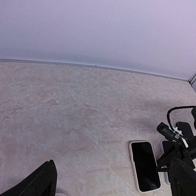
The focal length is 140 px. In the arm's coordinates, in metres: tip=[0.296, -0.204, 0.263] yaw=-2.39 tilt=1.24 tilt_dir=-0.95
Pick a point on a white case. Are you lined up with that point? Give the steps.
White case: at (145, 165)
Where the gripper would land if it went straight down: (73, 194)
Error right in the image ≈ 0.187 m
Error up in the image ≈ 0.086 m
Image right, in the arm's axes = (cos(yaw), sin(yaw)) = (cos(-2.39), sin(-2.39)) = (-0.731, -0.683)
Image up, in the arm's axes = (-sin(yaw), cos(yaw)) = (0.683, -0.731)
Move = error right * image right + error up * image up = 0.187 * (-0.731, -0.683) + 0.086 * (0.683, -0.731) = (-0.078, -0.191) m
New position = tip + move = (0.296, -0.204) + (-0.078, -0.191) = (0.218, -0.395) m
Distance to move = sqrt((-0.078)^2 + (-0.191)^2) = 0.206 m
Lined up (within 0.02 m)? 0.206 >= 0.02, so no
